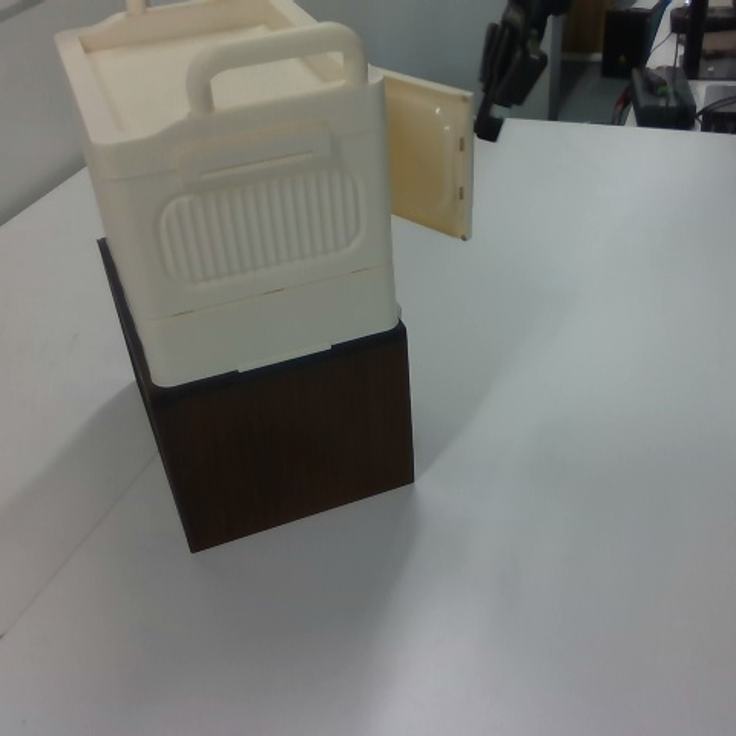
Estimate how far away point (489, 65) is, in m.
0.907
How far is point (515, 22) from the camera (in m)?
0.869
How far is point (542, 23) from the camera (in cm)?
84.7
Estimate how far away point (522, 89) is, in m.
0.874
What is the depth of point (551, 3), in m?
0.841
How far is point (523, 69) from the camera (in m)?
0.847
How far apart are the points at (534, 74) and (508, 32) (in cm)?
5.1
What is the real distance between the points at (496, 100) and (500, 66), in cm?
3.2
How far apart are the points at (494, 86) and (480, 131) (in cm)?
4.5
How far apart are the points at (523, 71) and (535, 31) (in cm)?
3.8
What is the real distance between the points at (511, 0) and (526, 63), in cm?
6.0
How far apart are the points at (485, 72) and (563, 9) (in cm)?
10.6
